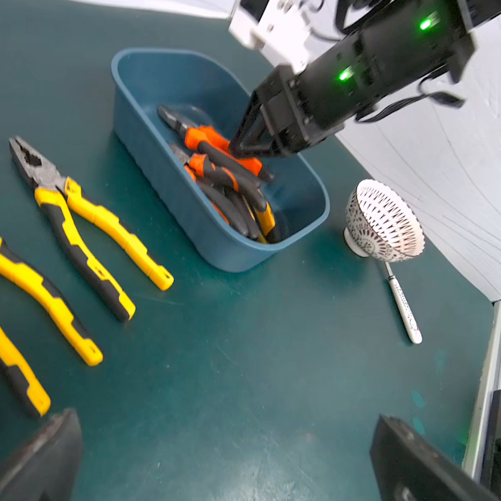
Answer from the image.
<question>What do the fingertips have to move, sideways, up/down and forward/back, to reach the blue storage box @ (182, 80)? Measure in mm.</question>
<answer>left 54 / up 98 / forward 359</answer>
